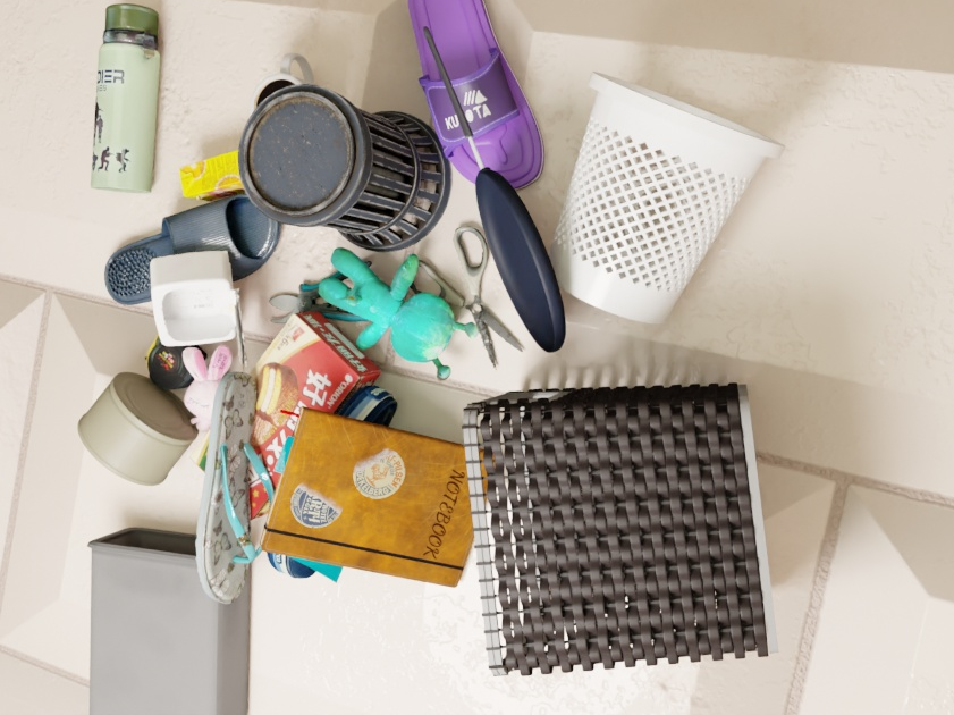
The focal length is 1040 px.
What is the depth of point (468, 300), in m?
1.169
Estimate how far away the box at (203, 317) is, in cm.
121.3
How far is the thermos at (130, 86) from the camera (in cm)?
130.6
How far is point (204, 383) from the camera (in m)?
1.248
